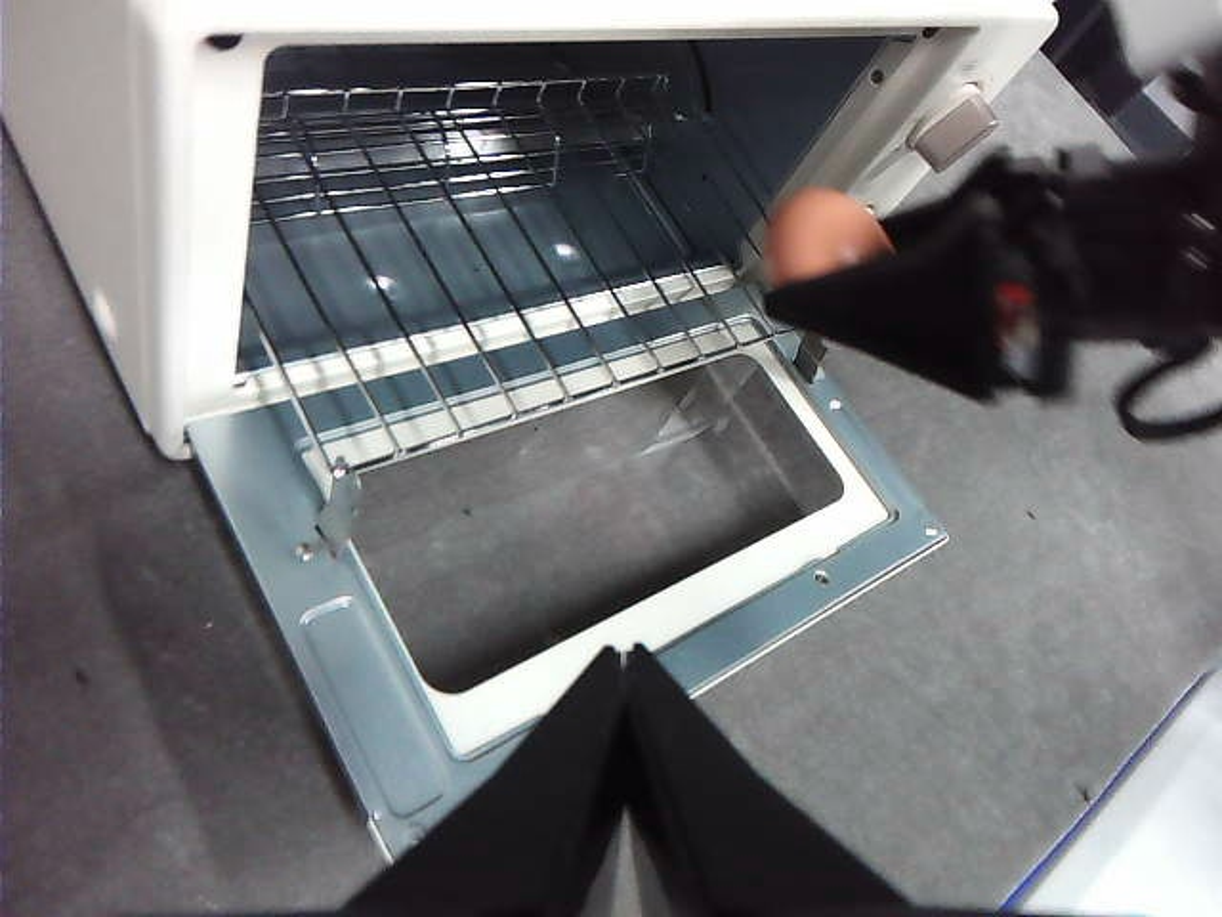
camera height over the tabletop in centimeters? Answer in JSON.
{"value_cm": 32.3}
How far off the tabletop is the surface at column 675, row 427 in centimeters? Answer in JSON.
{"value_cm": 0.0}
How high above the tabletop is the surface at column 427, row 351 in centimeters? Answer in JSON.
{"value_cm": 5.4}
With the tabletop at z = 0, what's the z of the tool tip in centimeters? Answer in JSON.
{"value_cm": 21.4}
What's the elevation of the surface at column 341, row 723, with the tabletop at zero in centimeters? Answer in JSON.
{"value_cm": 1.9}
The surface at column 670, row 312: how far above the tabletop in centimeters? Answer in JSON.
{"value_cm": 4.2}
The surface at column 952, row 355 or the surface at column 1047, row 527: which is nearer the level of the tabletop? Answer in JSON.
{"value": "surface at column 1047, row 527"}
